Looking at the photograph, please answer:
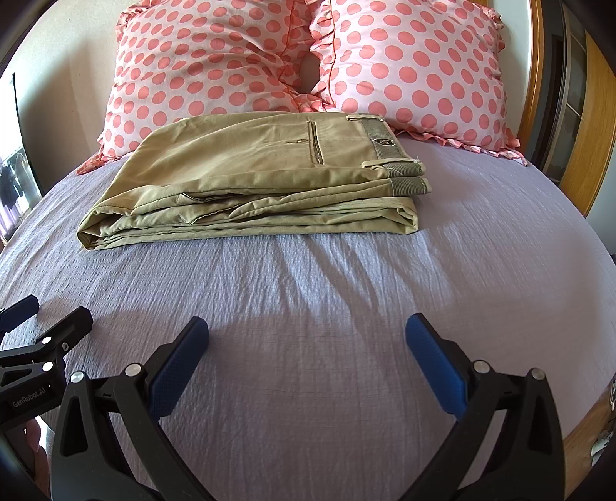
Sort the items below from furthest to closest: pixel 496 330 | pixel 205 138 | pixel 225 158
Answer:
1. pixel 205 138
2. pixel 225 158
3. pixel 496 330

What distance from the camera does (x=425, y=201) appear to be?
197mm

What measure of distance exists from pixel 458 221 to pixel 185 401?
235 millimetres

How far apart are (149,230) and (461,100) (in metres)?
0.45

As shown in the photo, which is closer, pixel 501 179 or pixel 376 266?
pixel 376 266

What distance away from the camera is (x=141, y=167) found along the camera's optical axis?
21.1cm

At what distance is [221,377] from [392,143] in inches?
10.53

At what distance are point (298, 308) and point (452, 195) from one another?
0.644ft

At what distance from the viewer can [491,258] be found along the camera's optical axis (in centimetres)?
14.6

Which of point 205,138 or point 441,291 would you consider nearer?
point 441,291

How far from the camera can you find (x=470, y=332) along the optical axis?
108mm

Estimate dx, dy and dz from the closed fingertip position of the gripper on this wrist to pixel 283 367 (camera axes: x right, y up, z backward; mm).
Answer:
(-13, -19, 27)

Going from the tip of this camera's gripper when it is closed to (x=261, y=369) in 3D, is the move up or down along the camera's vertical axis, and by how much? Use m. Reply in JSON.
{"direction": "down", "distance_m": 0.020}

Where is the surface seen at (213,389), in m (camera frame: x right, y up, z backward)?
(-0.045, -0.066, -0.093)

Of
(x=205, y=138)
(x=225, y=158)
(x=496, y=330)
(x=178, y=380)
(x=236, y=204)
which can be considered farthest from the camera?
(x=205, y=138)

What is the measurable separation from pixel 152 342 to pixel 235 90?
1.264 feet

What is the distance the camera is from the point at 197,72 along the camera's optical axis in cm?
29.9

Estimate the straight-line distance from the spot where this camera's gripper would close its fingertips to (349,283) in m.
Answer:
0.03

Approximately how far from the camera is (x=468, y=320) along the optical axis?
0.11 metres

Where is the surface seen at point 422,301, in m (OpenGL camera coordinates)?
(0.067, -0.030, -0.126)

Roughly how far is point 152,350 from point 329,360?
97mm

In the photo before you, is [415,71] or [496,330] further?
[415,71]

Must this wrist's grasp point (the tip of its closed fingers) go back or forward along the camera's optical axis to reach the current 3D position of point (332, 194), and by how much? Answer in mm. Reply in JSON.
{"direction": "forward", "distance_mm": 36}

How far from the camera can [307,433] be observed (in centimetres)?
8.0

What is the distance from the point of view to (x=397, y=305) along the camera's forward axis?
4.91 inches

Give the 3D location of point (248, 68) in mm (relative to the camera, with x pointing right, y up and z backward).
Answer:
(-108, 331, -328)

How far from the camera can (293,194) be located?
6.47 inches
